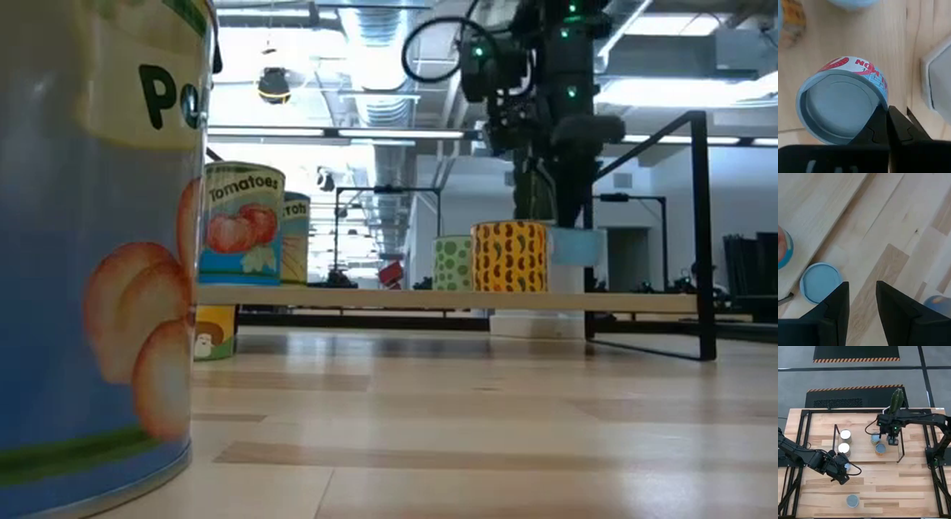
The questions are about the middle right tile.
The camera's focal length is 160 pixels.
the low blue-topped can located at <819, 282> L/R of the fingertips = Left
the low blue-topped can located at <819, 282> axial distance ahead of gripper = 0.122 m
